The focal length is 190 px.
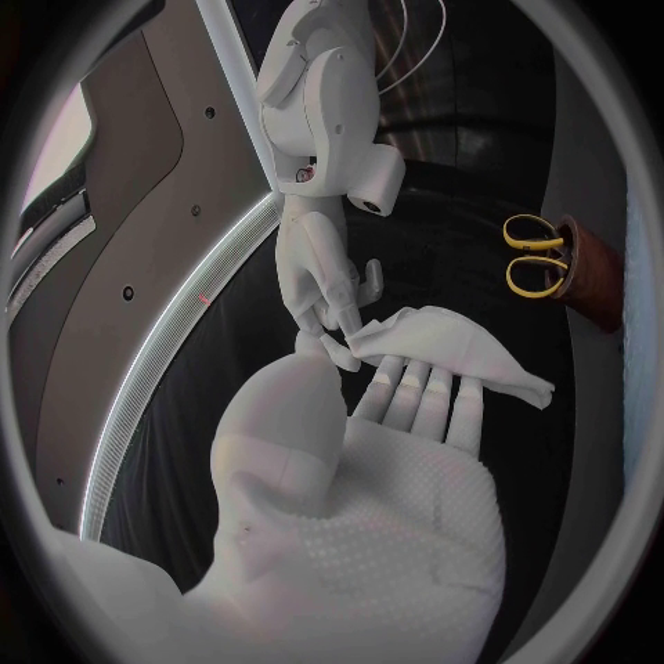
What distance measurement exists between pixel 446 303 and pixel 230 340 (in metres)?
1.024

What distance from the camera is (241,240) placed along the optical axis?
1.264 meters

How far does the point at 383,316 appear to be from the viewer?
68.1cm

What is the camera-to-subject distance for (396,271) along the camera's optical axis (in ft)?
2.489

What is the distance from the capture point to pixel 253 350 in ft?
2.724

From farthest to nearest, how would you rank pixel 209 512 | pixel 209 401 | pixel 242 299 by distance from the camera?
pixel 242 299 → pixel 209 401 → pixel 209 512

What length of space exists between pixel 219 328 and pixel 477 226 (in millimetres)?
1493

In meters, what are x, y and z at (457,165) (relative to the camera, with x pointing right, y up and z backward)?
(0.669, 0.723, -0.727)

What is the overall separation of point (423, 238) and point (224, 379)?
1098mm

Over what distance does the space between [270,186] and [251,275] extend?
652 millimetres

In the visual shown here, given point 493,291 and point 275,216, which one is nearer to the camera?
point 493,291

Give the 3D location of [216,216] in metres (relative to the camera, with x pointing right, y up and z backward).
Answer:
(-0.823, 0.656, -1.078)

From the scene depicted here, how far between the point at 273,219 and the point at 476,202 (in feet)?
4.730

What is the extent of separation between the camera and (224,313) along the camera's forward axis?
1.073m

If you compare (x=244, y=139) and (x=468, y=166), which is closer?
(x=468, y=166)

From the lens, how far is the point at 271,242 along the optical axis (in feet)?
4.279

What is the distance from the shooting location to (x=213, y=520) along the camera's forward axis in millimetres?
488

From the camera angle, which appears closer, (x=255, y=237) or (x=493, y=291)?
(x=493, y=291)

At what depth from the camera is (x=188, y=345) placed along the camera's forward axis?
1065 millimetres

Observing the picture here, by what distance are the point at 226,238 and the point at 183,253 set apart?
322 millimetres

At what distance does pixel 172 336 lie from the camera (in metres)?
1.020

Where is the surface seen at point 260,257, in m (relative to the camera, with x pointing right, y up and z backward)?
(-0.518, 0.426, -1.243)

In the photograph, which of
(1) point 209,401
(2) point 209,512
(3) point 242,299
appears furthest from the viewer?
(3) point 242,299
